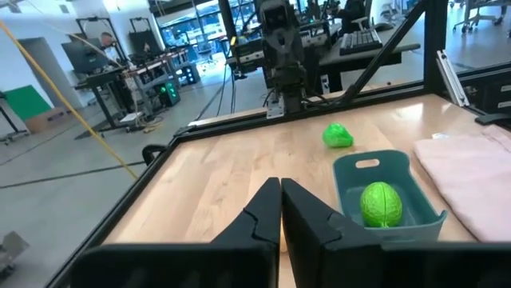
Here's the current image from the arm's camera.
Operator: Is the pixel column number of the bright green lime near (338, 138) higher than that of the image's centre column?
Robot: yes
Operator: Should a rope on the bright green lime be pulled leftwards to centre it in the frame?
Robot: yes
